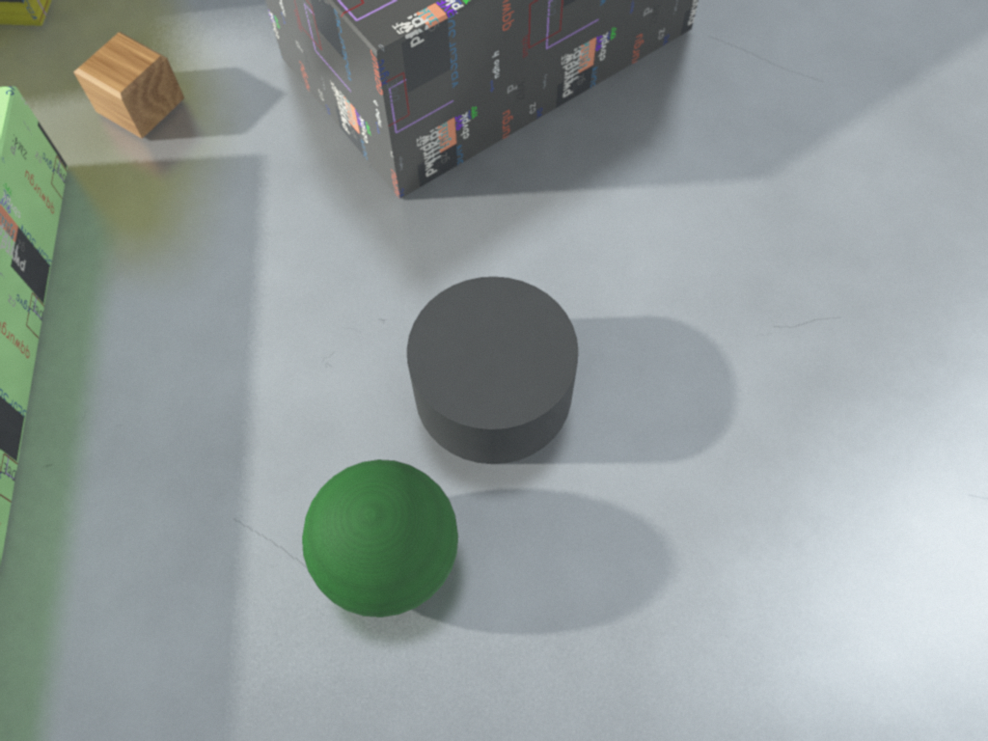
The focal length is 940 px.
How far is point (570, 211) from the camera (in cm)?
30.9
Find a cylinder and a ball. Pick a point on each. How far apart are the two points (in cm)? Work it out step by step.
Cylinder: pixel (492, 369), depth ≈ 25.5 cm
Ball: pixel (380, 538), depth ≈ 22.1 cm
Difference across the image ≈ 4.8 cm
Depth difference = 25.5 − 22.1 = 3.4 cm
Straight-line distance = √(difference across the image² + depth difference²) = √(4.8² + 3.4²) = 5.9 cm
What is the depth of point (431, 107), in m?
0.28
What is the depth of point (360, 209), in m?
0.31
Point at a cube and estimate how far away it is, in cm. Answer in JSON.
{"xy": [130, 84], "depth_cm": 30.7}
